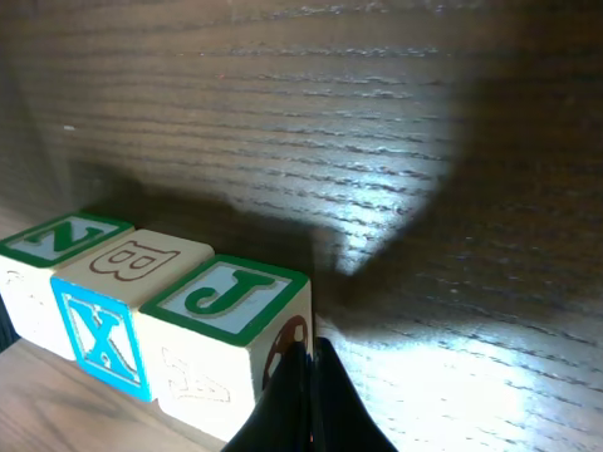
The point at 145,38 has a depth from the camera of ten centimetres.
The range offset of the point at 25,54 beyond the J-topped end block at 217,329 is three centimetres.
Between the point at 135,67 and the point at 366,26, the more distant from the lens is the point at 135,67.
